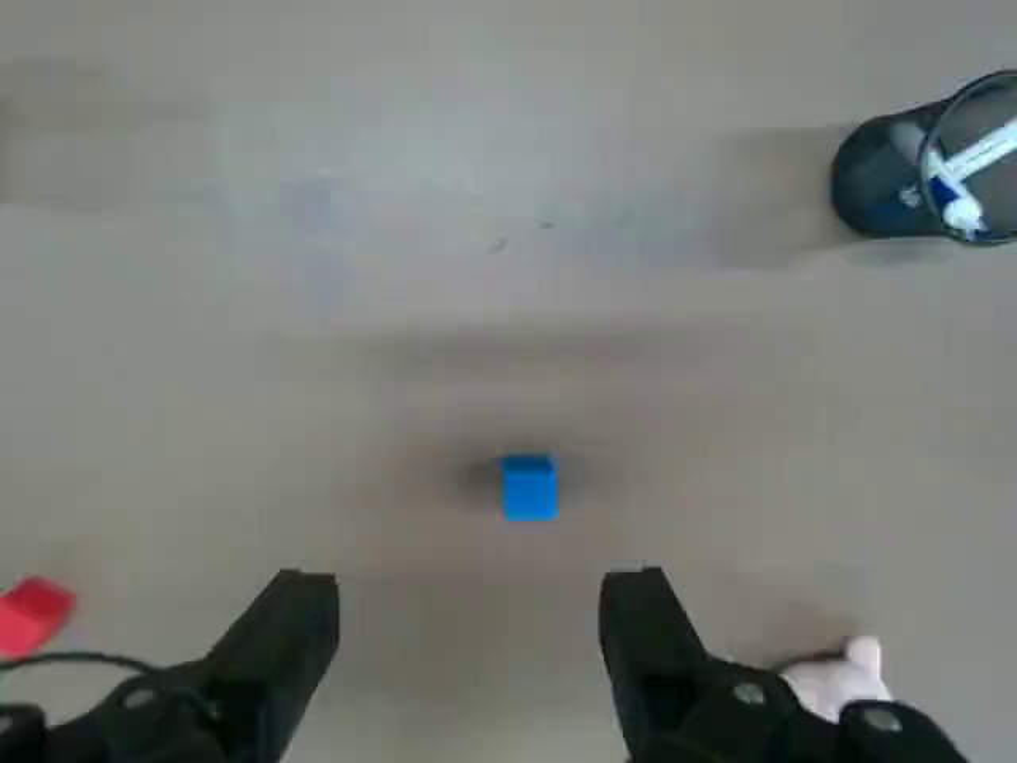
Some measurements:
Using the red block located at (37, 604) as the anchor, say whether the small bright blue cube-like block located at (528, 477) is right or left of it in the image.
Right
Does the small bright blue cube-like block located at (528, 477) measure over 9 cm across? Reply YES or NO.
NO
